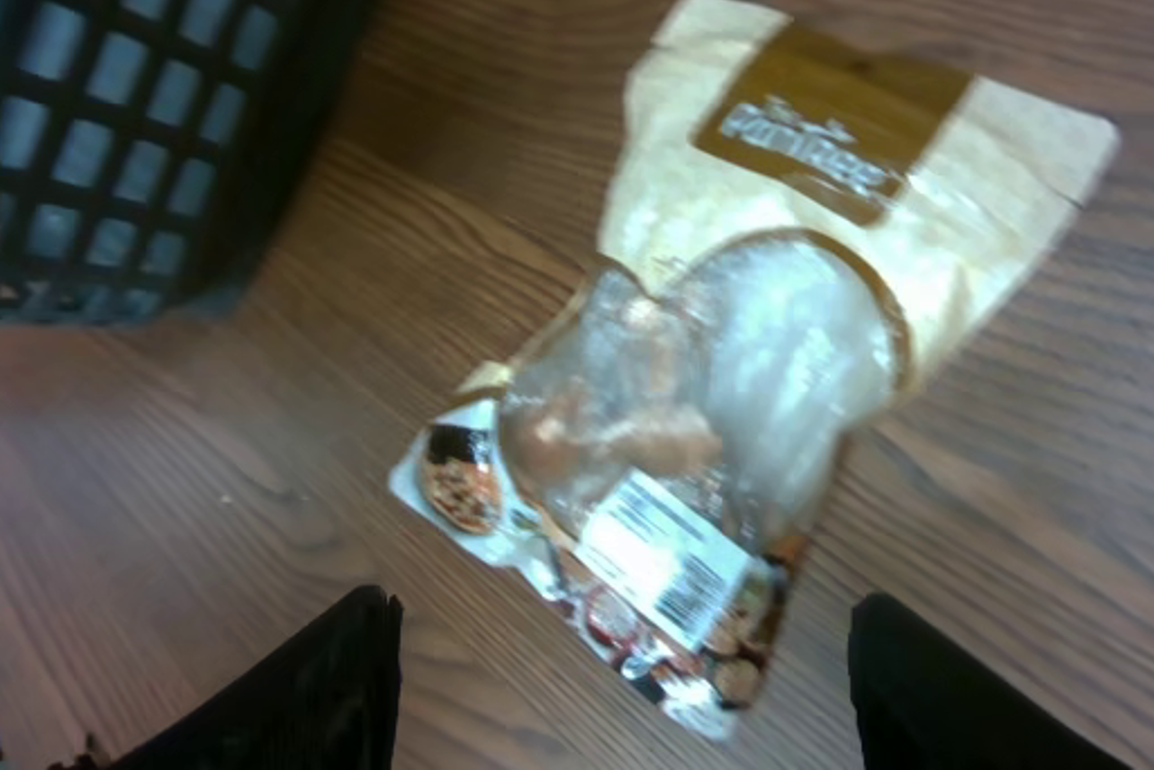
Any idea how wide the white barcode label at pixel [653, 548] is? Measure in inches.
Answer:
2 in.
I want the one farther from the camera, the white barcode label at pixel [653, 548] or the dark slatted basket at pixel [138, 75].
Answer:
The dark slatted basket.
